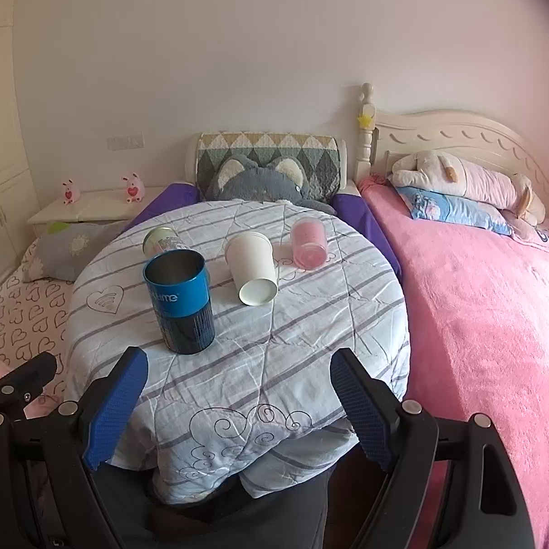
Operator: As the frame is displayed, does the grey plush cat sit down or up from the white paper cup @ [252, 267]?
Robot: Up
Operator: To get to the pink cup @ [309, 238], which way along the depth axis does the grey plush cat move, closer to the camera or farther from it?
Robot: Closer
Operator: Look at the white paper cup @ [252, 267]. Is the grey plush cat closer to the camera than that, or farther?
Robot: Farther
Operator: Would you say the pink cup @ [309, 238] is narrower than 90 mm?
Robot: Yes
